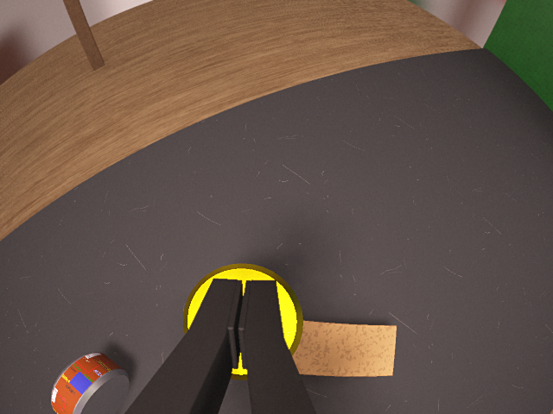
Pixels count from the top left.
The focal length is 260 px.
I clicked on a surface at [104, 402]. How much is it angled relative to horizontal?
about 90 deg
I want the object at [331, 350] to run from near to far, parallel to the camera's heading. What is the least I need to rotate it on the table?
about 85 deg
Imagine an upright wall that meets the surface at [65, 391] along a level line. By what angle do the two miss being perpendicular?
about 11 deg
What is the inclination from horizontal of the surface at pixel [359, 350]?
about 0 deg
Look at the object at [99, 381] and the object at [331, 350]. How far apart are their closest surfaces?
about 151 millimeters
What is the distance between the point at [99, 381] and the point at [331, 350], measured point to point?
about 199 millimeters
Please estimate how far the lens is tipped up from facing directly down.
about 27 deg
